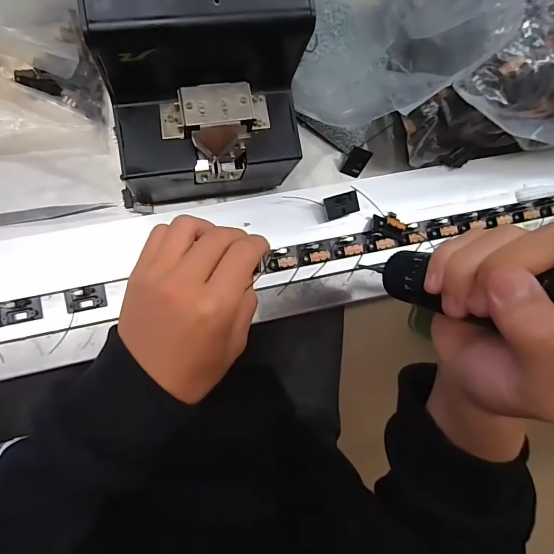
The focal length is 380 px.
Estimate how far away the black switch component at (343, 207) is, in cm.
32.3
